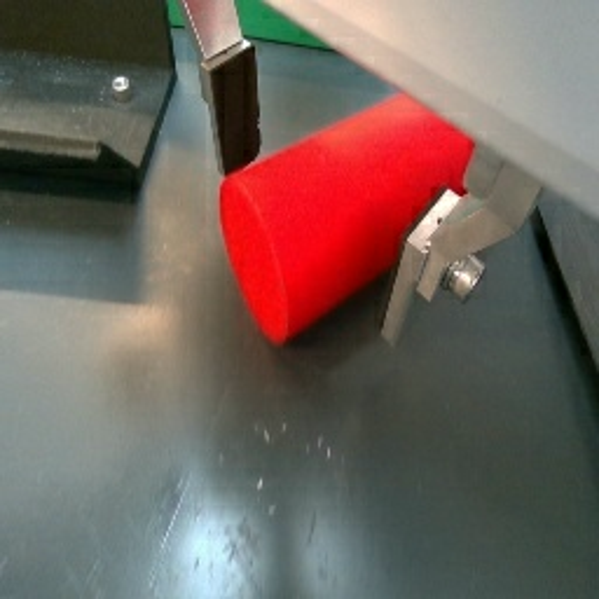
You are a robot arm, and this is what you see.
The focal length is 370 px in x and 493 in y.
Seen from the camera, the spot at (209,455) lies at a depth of 12.8 cm.
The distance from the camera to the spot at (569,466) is 13.4 cm.
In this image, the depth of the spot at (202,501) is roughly 12.1 cm.
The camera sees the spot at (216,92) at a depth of 14.0 cm.
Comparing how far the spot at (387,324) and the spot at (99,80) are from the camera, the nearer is the spot at (387,324).
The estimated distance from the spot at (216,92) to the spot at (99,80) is 11.4 cm.
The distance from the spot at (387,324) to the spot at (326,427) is 3.7 cm.
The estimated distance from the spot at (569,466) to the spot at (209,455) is 13.3 cm.
